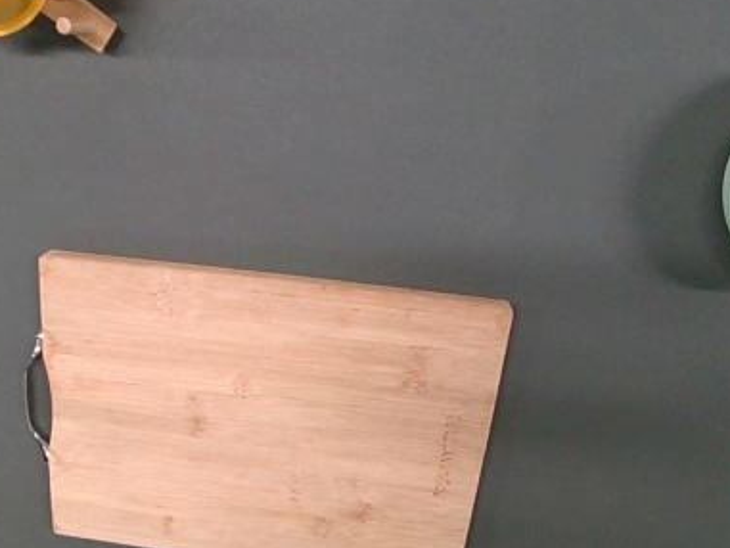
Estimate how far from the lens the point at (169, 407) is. 53.7 centimeters
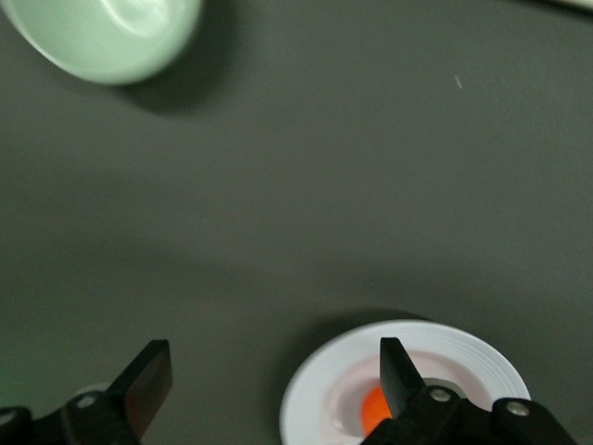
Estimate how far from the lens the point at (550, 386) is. 33.4 centimeters
